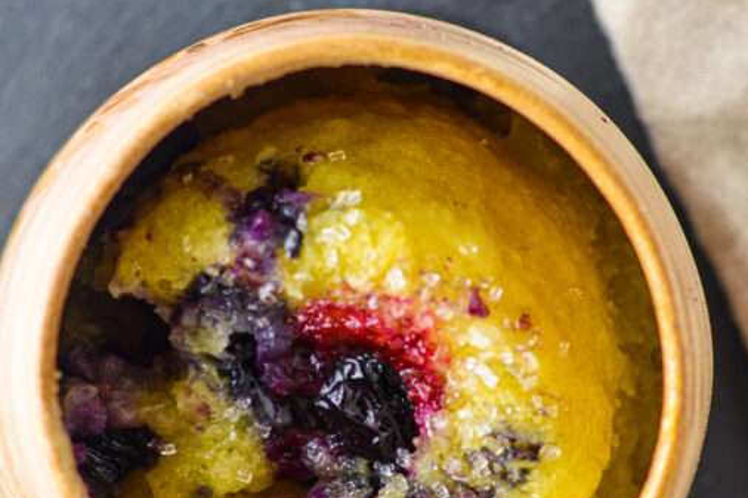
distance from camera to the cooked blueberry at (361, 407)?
256 mm
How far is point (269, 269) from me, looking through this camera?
255 mm
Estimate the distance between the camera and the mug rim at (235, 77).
238 mm
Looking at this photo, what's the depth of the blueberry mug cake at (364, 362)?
256 mm
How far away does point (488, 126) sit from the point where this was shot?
268 mm
